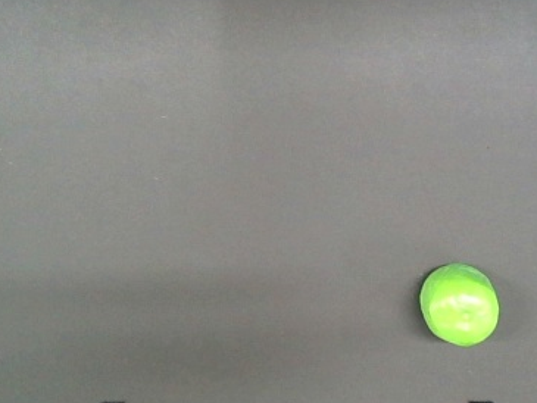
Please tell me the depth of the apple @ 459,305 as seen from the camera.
Somewhere near 20.9 in.
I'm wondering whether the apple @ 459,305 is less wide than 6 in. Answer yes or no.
yes
